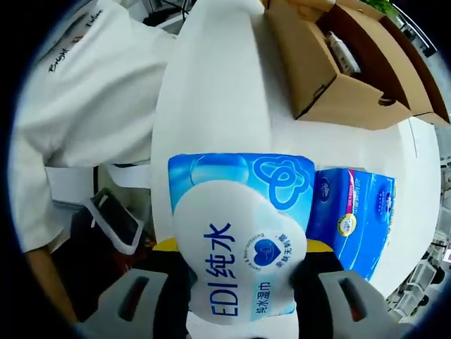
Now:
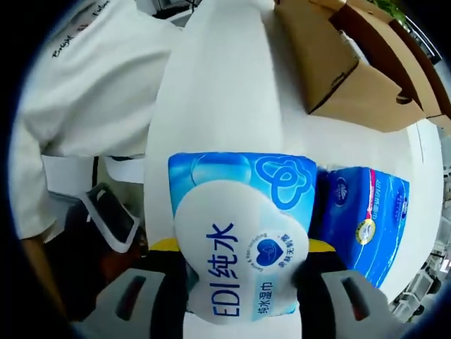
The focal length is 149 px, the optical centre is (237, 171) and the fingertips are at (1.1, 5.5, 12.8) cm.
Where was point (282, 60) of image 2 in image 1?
[271, 68]
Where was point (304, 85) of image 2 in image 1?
[291, 92]
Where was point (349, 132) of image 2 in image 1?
[334, 132]
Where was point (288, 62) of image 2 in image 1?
[277, 70]
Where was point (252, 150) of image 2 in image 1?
[249, 151]
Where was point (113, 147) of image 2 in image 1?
[116, 156]
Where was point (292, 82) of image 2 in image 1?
[281, 90]
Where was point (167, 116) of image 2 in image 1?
[167, 121]
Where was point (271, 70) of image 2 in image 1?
[260, 78]
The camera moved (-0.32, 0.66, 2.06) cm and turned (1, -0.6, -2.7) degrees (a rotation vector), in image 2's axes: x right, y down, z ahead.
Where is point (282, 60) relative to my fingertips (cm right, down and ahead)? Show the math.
Same point in image 1: (271, 68)
Lens distortion: too large to triangulate
Depth by eye ≈ 14.8 cm
Right of the camera ≈ 6.0 cm
Down from the camera ≈ -14.6 cm
From the fingertips = (right, down, depth) − fingertips = (6.0, -14.6, 14.8) − (1.1, 5.5, 12.8) = (4.9, -20.1, 2.0) cm
Would closing now pinch that exact spot? no
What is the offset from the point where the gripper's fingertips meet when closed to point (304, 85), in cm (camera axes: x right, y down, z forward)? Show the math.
Same point in image 1: (291, 92)
Lens distortion: too large to triangulate
Depth by eye ≈ 14.2 cm
Right of the camera ≈ 7.9 cm
Down from the camera ≈ -10.3 cm
From the fingertips = (right, down, depth) − fingertips = (7.9, -10.3, 14.2) − (1.1, 5.5, 12.8) = (6.8, -15.8, 1.4) cm
Would closing now pinch that exact spot? no
